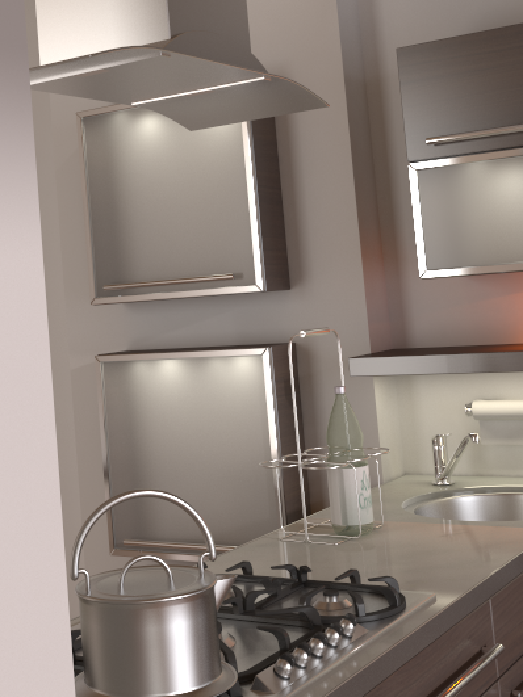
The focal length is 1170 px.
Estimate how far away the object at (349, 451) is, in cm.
257.0
